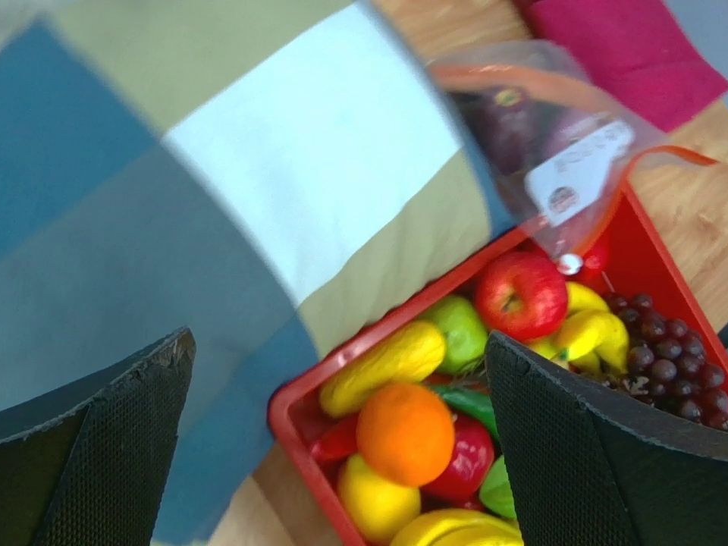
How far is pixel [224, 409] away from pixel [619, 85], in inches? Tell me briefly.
Pixel [224, 409] and pixel [619, 85] are 23.1 in apart.

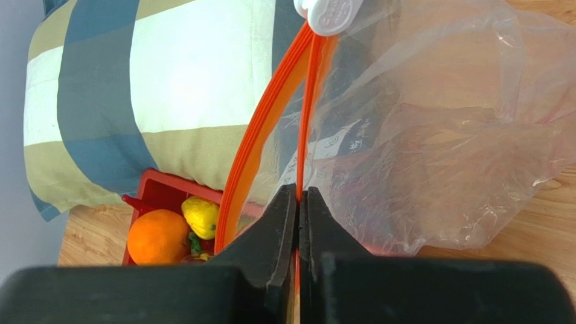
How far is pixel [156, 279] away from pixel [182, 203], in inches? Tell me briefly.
Pixel [156, 279] and pixel [182, 203] are 21.4 in apart.

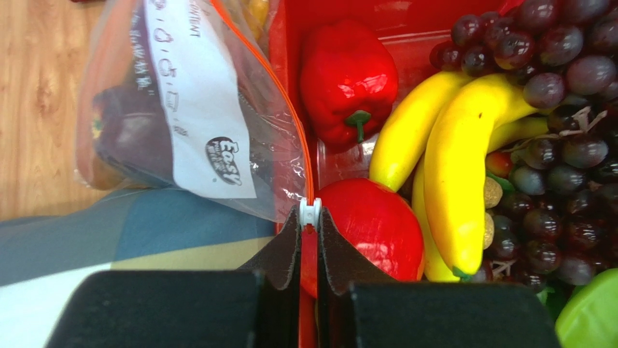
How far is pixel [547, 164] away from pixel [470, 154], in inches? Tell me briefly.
Pixel [547, 164] and pixel [470, 154] are 2.8 in apart.

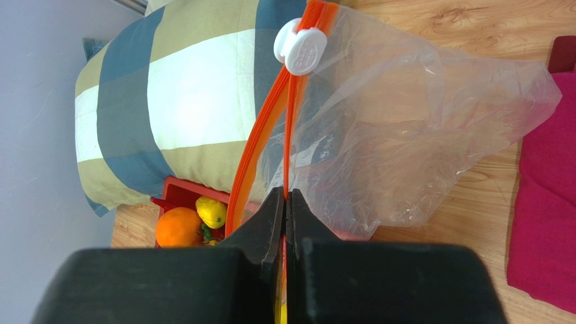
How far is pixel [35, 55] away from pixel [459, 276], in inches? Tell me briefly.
Pixel [35, 55] and pixel [459, 276] are 35.1 in apart.

